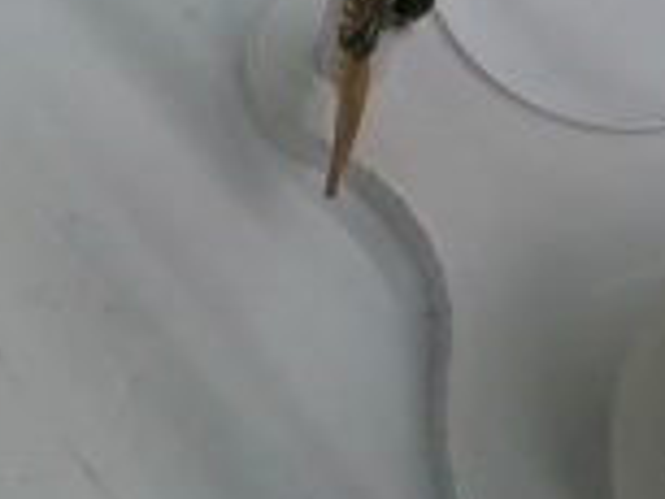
Input: Find the depth of the surface at column 232, row 110. Tell me briefly.
Output: The surface at column 232, row 110 lies at roughly 26.6 cm from the camera.
Input: Find the depth of the surface at column 162, row 388. Tell me briefly.
Output: The surface at column 162, row 388 lies at roughly 24.1 cm from the camera.
Input: Find the depth of the surface at column 506, row 262. Tell me briefly.
Output: The surface at column 506, row 262 lies at roughly 25.0 cm from the camera.
